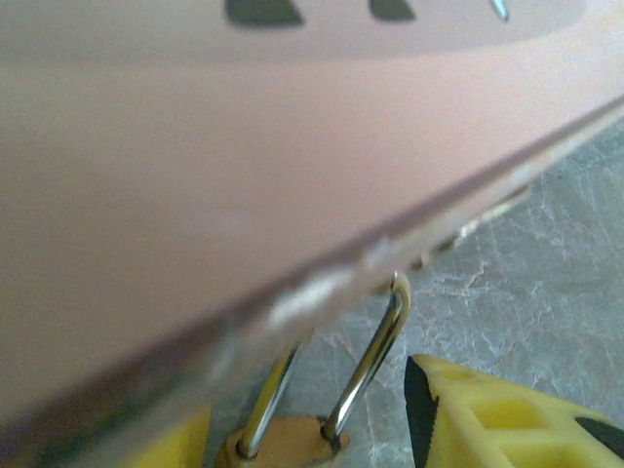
**Which of the padlock located at (283, 444) or the spot at (294, 412) is the shorter distance from the camera?**
the padlock located at (283, 444)

**What's the range from the camera to the spot at (483, 240) (centimeters)? Round it.**
18cm

**Is the spot at (484, 267) at less than 8.2cm from the camera? Reply YES or NO.**
NO

**Please estimate how far the spot at (294, 412) lies from the spot at (483, 240). Use centimeters. Round it.**
12cm

**Need to know if the spot at (435, 350) is further from the camera than the spot at (496, 261). Reply YES or NO.**
NO

**Is the spot at (425, 362) nearer to the point the photo was taken from than the spot at (570, 357)? Reply YES or NO.**
YES

